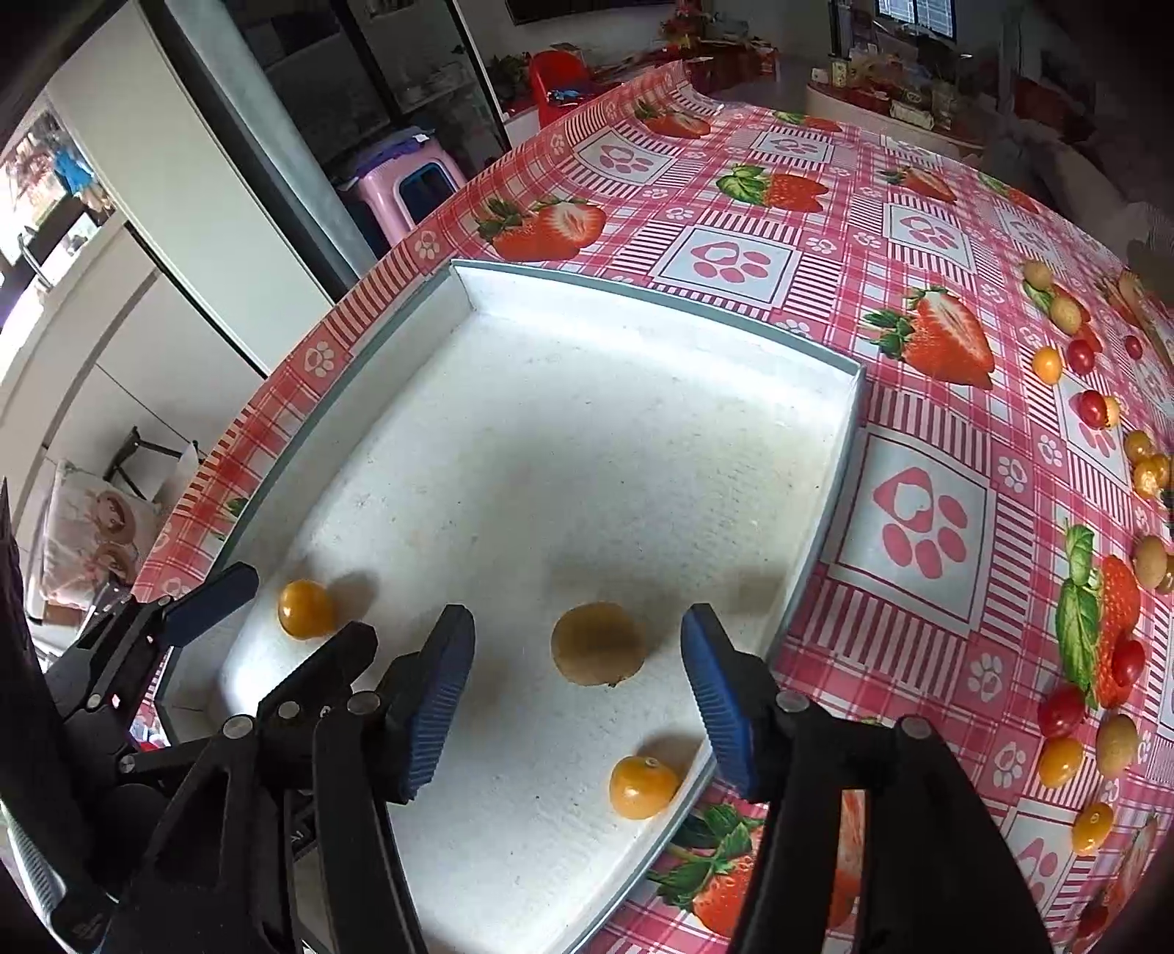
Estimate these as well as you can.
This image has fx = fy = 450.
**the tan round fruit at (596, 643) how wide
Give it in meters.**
~0.028 m

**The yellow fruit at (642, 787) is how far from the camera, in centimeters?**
~10.8 cm

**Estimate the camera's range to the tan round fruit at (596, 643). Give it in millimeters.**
~126 mm

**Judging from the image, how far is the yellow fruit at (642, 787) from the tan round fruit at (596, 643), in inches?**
~1.8 in

